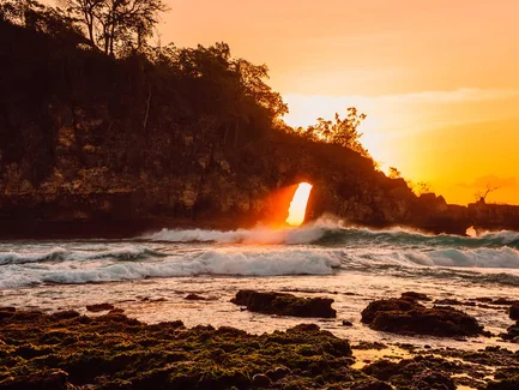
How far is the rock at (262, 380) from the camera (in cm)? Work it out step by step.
Endpoints: (251, 380), (271, 380)
Actual size ≈ 24.1 cm
Size in pixels = 271 − 251 = 20 px
Focal length ≈ 440 px
Depth = focal length × actual size ÷ size in pixels = 440 × 24.1 ÷ 20 = 530.2 cm
